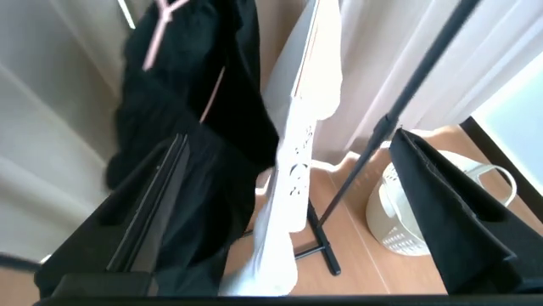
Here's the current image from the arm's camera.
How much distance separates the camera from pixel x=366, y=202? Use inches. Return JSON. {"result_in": 51.0}
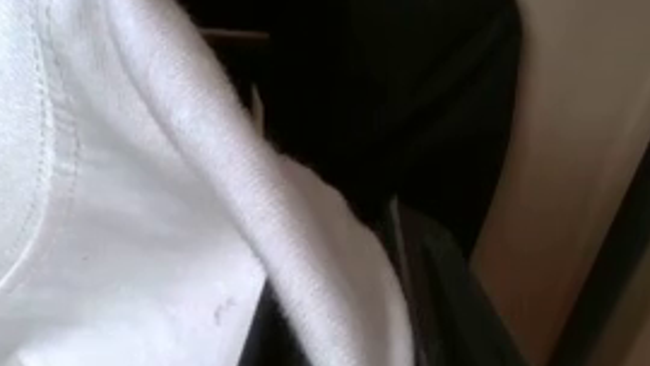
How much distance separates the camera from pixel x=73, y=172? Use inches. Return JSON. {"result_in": 4.9}
